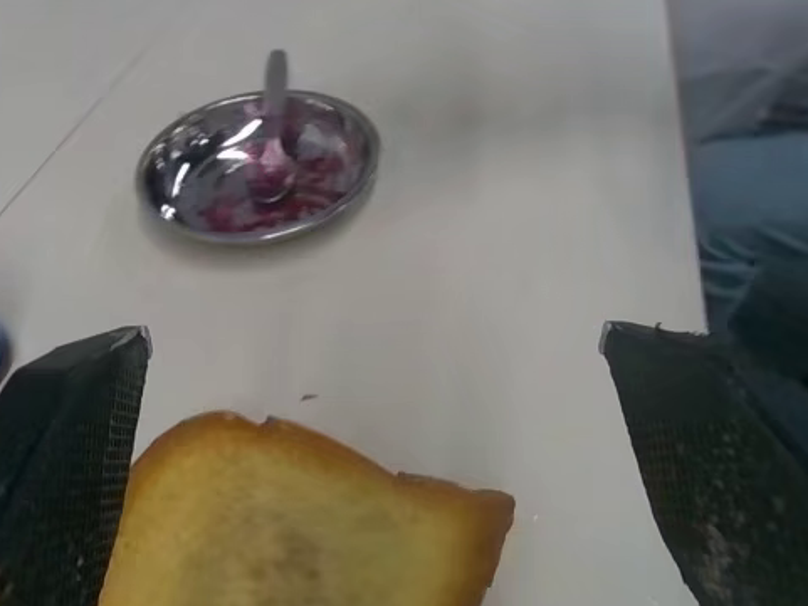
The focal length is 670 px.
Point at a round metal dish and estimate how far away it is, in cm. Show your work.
Pixel: (195, 172)
Edge pixels: (138, 173), (374, 163)
Span in the image = √((374 − 138)² + (173 − 163)²) = 236 px
True span ≈ 13.4 cm
Depth = focal length × true span ÷ span in the image = 670 × 13.4 ÷ 236 = 38.0 cm
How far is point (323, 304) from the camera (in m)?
0.330
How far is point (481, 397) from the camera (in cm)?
28.4
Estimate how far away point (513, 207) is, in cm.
36.2
